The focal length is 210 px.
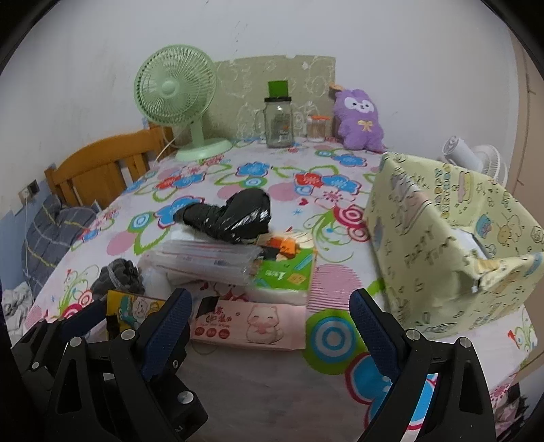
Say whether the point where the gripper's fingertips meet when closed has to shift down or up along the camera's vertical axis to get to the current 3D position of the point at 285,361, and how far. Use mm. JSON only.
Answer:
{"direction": "down", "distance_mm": 56}

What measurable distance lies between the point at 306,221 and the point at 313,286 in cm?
10.0

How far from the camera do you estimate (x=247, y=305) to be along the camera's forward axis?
16.2 cm

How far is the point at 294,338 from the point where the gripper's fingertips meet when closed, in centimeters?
4.4

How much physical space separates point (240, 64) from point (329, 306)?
0.682 metres

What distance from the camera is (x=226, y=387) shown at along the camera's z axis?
0.382 feet

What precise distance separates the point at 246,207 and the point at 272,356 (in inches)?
4.59

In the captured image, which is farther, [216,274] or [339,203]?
[339,203]

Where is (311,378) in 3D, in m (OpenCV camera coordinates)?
(0.029, 0.101, 0.119)

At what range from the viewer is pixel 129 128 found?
0.597 meters

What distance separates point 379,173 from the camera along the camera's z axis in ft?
0.593

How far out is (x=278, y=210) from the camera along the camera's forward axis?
285 mm

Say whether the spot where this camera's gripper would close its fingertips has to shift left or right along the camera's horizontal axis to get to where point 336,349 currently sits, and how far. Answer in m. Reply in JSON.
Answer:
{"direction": "right", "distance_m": 0.049}

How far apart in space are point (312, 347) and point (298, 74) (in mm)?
682

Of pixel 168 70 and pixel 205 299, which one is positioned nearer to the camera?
pixel 205 299

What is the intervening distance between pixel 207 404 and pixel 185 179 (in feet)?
1.339

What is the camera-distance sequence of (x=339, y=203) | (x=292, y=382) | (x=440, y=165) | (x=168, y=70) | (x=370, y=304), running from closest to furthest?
1. (x=370, y=304)
2. (x=292, y=382)
3. (x=440, y=165)
4. (x=339, y=203)
5. (x=168, y=70)

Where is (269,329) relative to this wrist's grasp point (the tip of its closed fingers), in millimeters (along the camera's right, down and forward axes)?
(-2, 35, 15)

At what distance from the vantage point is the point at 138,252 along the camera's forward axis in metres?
0.236

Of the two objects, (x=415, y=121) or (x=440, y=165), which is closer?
(x=440, y=165)

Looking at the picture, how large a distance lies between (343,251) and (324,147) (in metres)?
0.409

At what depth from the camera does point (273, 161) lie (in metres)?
0.443

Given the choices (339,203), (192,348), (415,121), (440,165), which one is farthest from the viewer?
(415,121)

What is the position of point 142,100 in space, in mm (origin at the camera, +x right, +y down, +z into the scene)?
(-319, -332, 371)

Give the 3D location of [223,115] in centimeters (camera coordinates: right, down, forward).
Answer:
(-15.2, -38.7, 59.7)

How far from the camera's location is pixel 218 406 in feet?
0.342

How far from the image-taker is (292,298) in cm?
16.0
